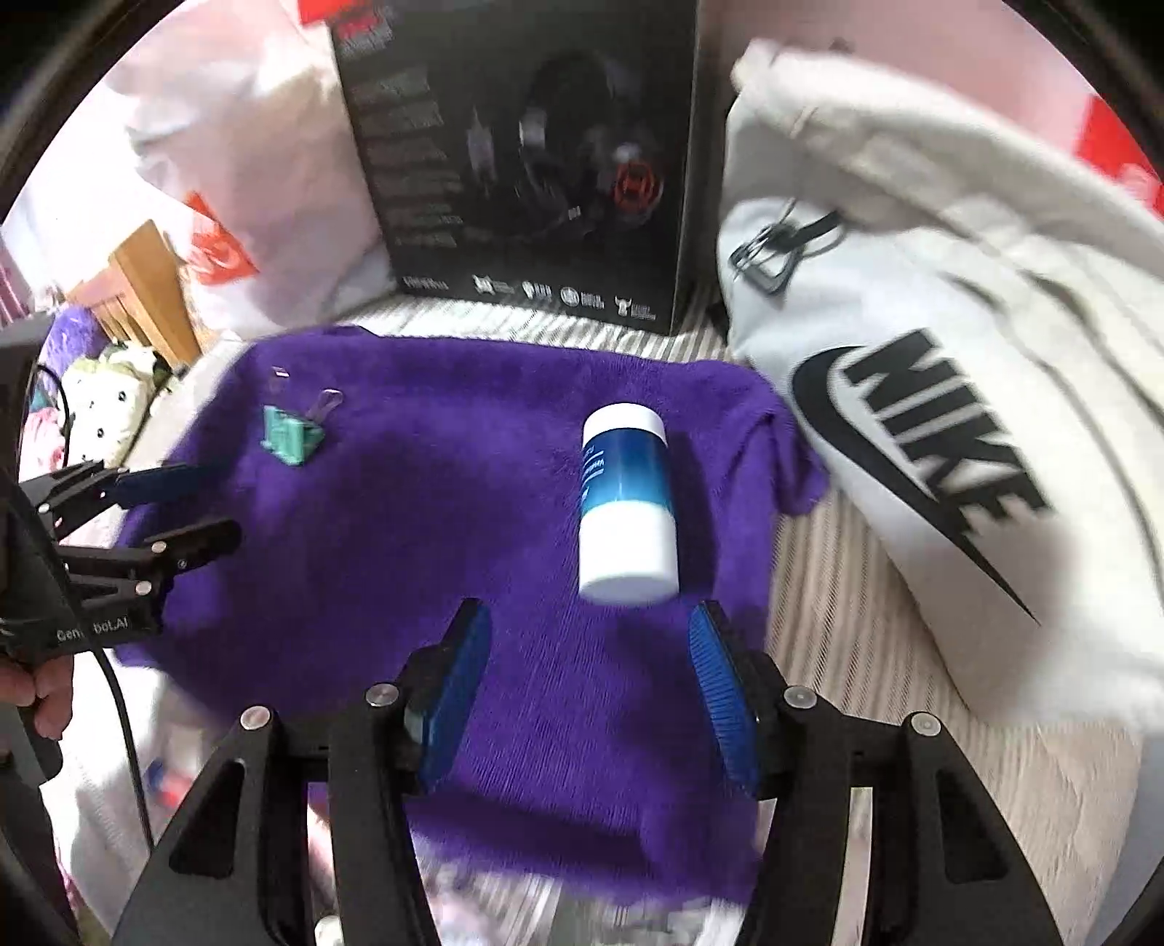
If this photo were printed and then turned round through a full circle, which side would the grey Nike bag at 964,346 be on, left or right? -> right
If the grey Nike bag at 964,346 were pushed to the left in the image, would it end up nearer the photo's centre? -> yes
